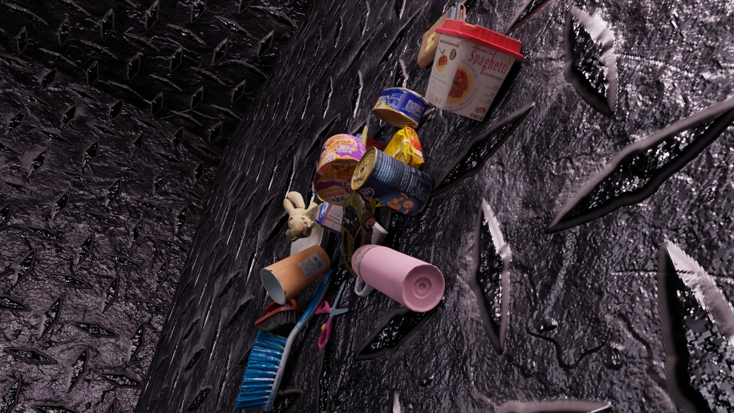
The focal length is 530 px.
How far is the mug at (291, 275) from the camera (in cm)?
102.7
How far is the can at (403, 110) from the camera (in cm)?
99.9
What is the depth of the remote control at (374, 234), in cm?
95.2
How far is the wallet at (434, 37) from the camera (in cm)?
102.7
